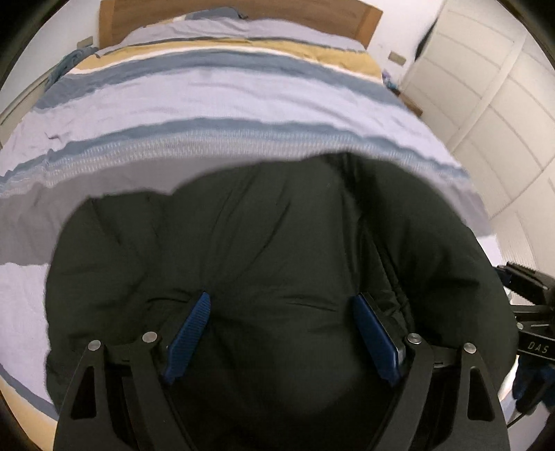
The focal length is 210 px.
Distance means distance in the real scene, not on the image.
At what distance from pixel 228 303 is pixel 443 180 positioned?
55.4cm

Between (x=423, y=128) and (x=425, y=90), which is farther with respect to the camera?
(x=425, y=90)

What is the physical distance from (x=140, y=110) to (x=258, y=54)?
569 mm

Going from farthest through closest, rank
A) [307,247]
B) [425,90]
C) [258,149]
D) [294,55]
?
[425,90] > [294,55] > [258,149] > [307,247]

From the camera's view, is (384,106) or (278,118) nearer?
(278,118)

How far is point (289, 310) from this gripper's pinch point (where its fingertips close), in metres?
0.028

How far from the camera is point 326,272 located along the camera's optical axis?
0.119 metres

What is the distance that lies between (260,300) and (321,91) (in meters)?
0.592

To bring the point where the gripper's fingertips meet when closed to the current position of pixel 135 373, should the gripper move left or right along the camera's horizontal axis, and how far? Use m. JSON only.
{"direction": "left", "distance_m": 0.047}

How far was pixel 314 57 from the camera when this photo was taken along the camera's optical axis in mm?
756

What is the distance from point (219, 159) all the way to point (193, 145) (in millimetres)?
54

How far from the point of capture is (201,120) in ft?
1.034

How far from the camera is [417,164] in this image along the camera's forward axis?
39.8 centimetres

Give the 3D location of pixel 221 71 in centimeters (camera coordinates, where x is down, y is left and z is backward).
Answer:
(-45.5, 16.6, -44.8)

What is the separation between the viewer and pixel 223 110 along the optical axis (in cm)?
34.4

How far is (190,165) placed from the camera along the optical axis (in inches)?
10.21

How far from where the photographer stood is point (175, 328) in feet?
0.242

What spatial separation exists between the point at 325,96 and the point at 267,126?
0.859 feet

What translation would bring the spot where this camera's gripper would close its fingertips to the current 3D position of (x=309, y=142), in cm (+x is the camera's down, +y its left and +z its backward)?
(-19.4, -4.8, -20.7)

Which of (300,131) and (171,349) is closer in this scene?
(171,349)

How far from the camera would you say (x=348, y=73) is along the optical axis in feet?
2.448

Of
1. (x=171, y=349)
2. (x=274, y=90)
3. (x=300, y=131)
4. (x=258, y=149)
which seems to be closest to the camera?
(x=171, y=349)

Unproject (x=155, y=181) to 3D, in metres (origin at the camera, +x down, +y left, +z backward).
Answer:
(-0.069, 0.161, -0.234)

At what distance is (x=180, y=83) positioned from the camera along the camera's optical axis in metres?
0.385

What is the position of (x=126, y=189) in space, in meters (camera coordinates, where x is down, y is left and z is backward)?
(-0.059, 0.199, -0.219)

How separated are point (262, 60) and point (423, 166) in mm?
621

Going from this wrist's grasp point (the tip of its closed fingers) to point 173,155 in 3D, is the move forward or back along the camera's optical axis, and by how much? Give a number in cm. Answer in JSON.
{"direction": "forward", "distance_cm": 13.1}
